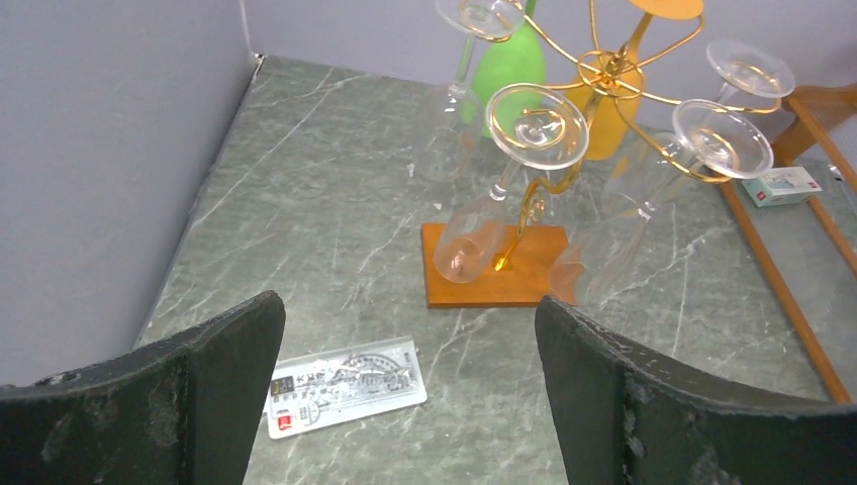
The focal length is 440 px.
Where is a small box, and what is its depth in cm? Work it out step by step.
Location: (786, 186)
Edge pixels: (746, 190), (815, 181)
Size in pixels = √((815 - 746)² + (190 - 181)²) = 70 px
True size ≈ 11.6 cm
Distance from the camera = focal length × true size / size in pixels = 440 × 11.6 / 70 = 72.9 cm
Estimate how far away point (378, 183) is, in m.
0.65
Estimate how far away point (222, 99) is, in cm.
65.4
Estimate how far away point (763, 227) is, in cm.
72.8
